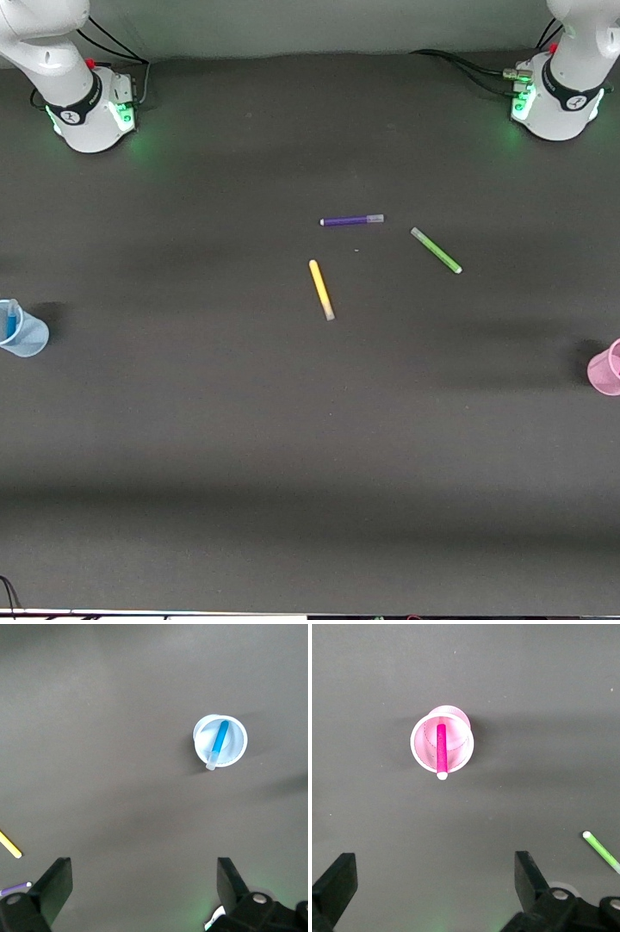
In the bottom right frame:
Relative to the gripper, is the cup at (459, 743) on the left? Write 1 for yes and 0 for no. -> 0
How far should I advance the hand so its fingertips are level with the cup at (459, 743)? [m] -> 0.324 metres
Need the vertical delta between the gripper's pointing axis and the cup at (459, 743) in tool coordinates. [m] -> up by 0.076 metres
